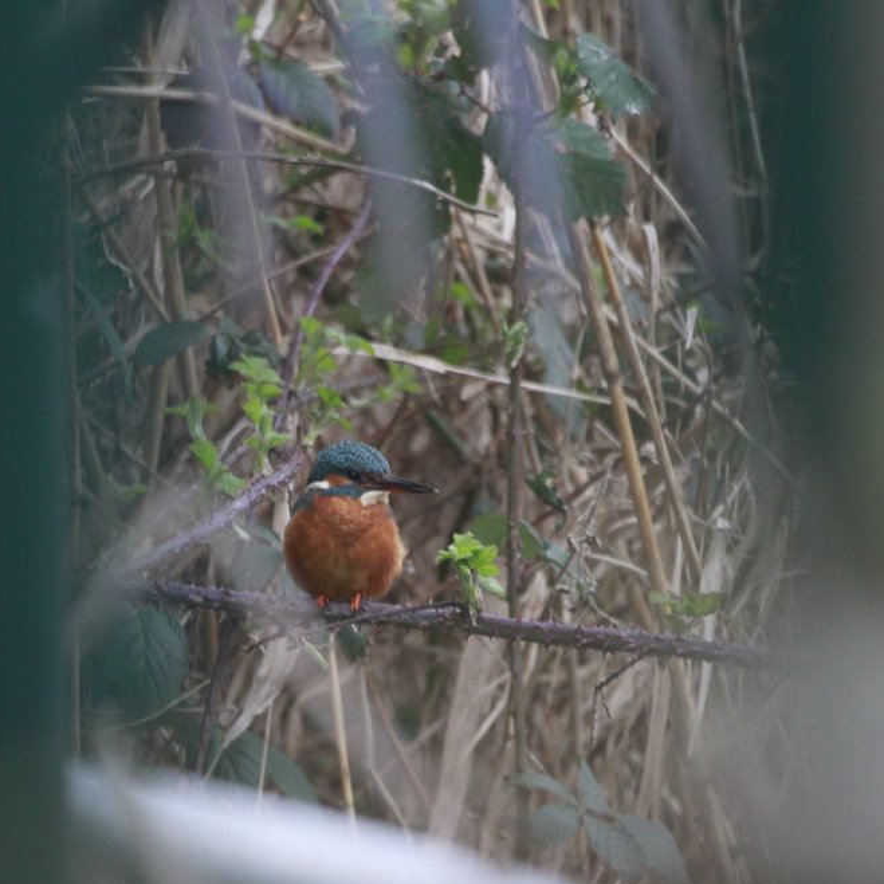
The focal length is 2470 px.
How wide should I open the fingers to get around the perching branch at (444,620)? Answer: approx. 0.01 metres
